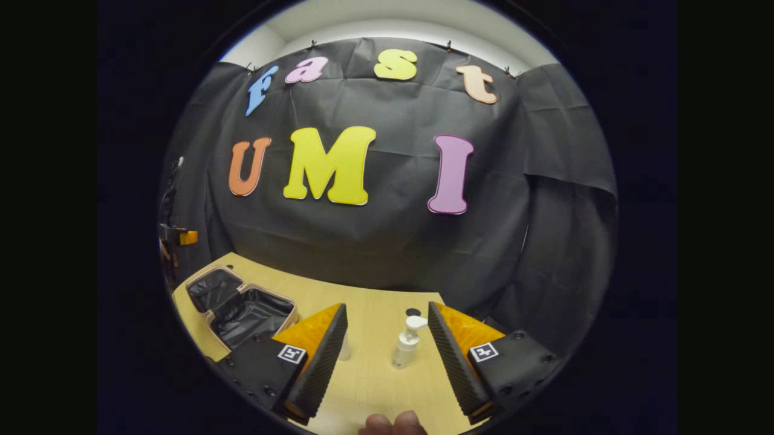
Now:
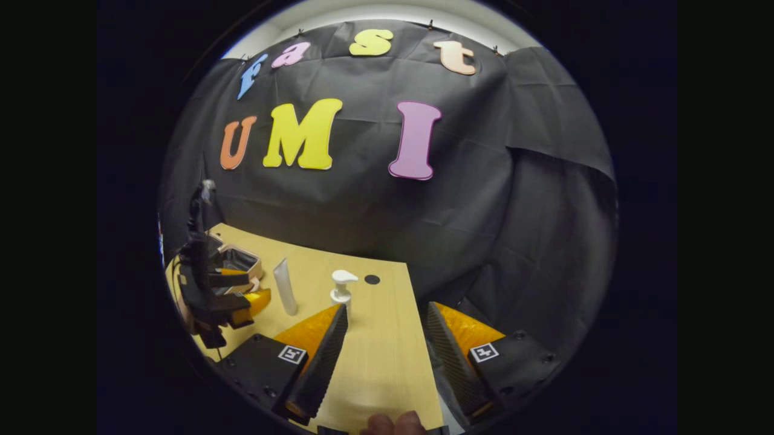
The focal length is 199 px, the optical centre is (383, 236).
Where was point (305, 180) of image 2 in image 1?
[336, 216]
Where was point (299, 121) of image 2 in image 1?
[326, 149]
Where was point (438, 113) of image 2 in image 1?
[471, 148]
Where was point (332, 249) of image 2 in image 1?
[365, 285]
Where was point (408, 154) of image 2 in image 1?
[446, 190]
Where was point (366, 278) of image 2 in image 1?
[408, 312]
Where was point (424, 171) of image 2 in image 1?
[460, 206]
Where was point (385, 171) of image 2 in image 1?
[424, 207]
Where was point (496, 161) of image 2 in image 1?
[517, 189]
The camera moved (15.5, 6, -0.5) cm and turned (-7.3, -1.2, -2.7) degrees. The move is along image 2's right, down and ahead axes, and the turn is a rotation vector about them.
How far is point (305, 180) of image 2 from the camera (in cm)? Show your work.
Same point in image 1: (336, 216)
Lens distortion: too large to triangulate
Depth ≈ 72.3 cm
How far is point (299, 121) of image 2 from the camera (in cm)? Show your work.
Same point in image 1: (326, 149)
Lens distortion: too large to triangulate
Depth ≈ 61.8 cm
